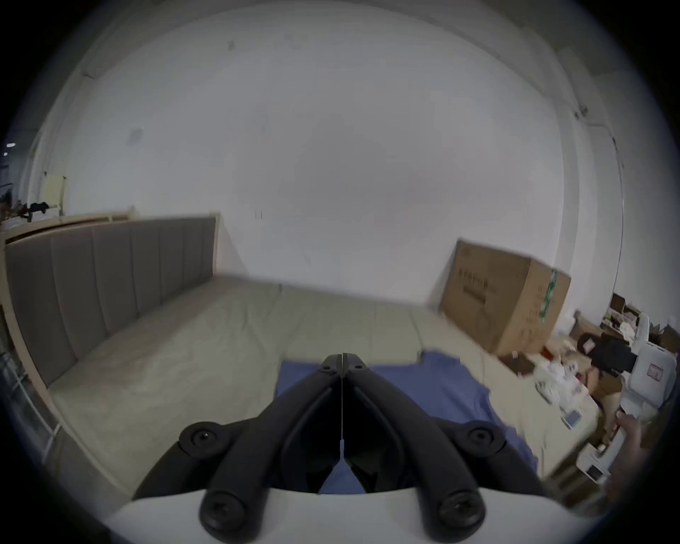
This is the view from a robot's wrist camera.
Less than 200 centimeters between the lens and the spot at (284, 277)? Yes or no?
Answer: Yes.
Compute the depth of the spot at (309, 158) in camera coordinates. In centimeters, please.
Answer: 102.0 centimeters.
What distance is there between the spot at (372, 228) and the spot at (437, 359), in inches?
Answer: 30.4 inches.
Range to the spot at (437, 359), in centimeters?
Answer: 62.5 centimeters.
